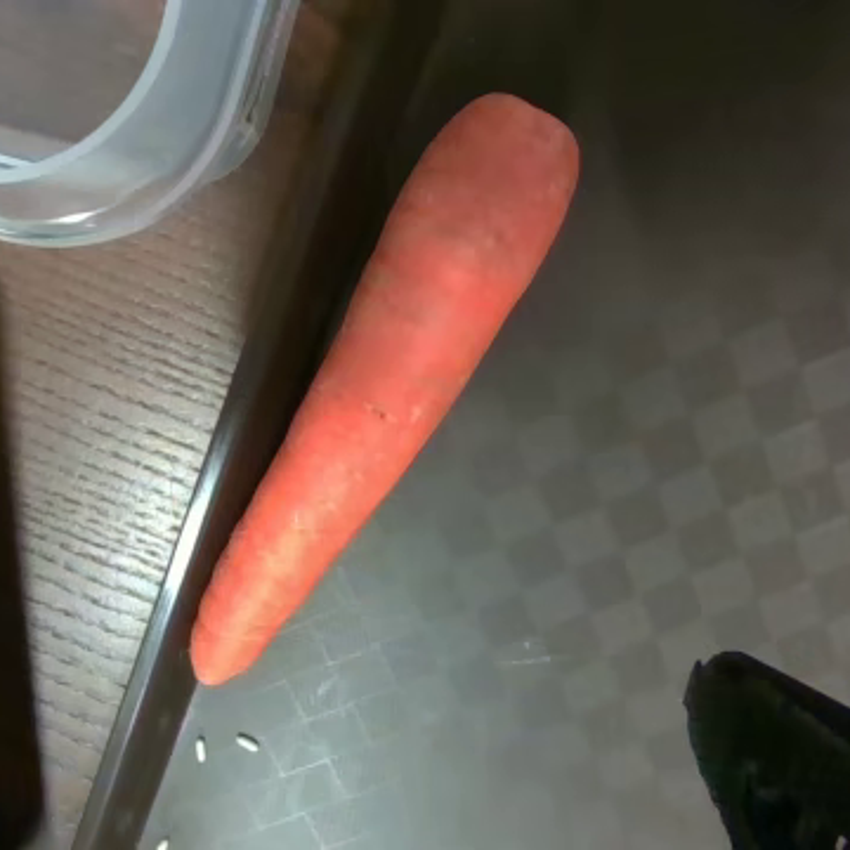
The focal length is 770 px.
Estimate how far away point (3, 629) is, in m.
0.194
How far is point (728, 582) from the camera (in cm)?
18.0
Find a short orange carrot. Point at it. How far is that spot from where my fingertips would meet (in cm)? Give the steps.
Where the fingertips would meet: at (321, 698), depth ≈ 9.5 cm
Short orange carrot: at (478, 213), depth ≈ 13.5 cm
Ahead = object depth − fingertip depth = 13.5 − 9.5 = 4.0 cm
Right of the fingertips ≈ 2.7 cm
Down from the fingertips ≈ -7.1 cm
Total distance = √(ahead² + right² + down²) = √(4.0² + 2.7² + (-7.1)²) = 8.6 cm
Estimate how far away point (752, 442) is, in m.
0.172
